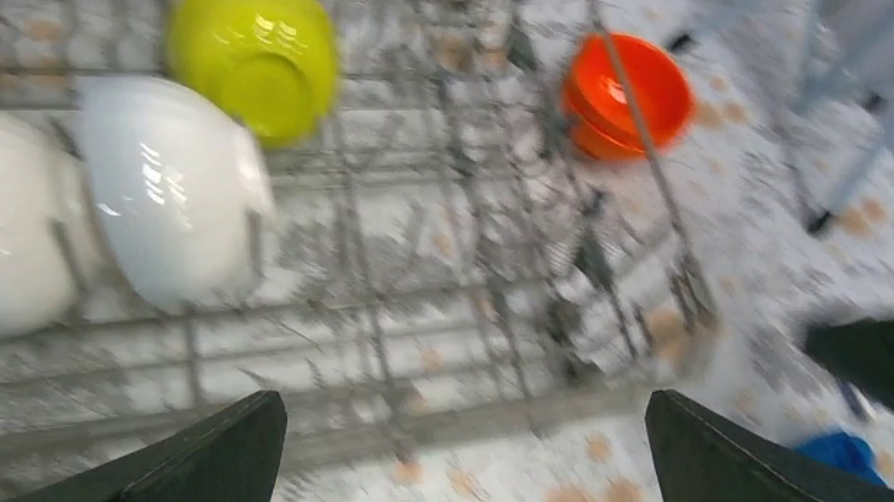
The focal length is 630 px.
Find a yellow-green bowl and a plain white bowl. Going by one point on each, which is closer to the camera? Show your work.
Yellow-green bowl: pixel (251, 34), depth ≈ 36.5 cm
Plain white bowl: pixel (170, 154), depth ≈ 28.0 cm
Depths: 28.0 < 36.5
Answer: plain white bowl
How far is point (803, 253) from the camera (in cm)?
58.7
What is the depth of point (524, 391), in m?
0.448
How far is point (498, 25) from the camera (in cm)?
59.6
